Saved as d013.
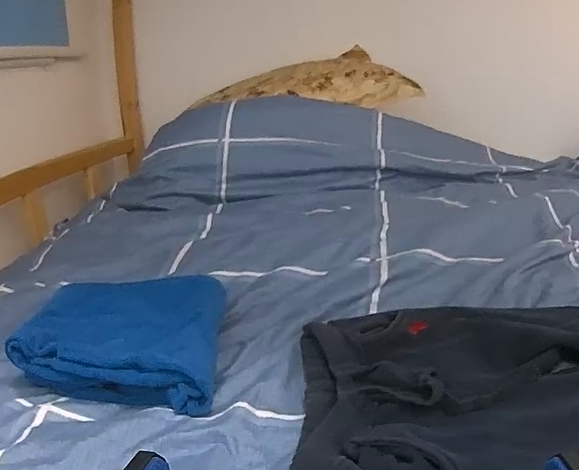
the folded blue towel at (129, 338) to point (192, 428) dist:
125 mm
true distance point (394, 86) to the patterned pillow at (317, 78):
177 mm
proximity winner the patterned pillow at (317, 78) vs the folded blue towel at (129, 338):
the folded blue towel
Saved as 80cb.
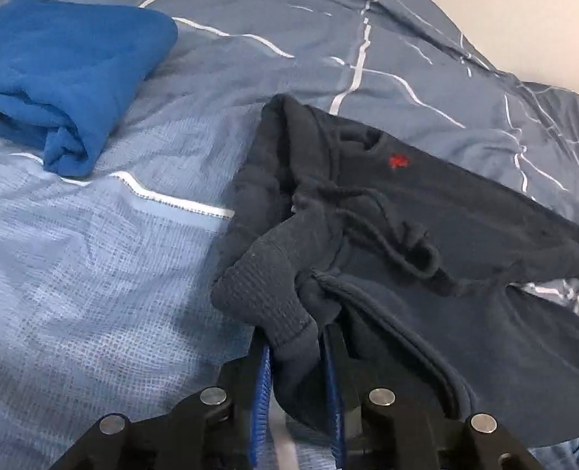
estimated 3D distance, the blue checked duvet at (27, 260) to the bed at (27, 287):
17 mm
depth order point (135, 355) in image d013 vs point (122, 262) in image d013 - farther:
point (122, 262) in image d013
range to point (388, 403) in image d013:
321 mm
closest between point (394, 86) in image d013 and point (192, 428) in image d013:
point (192, 428) in image d013
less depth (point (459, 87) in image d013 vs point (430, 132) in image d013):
point (430, 132) in image d013
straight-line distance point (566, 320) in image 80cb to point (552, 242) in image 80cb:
100 mm
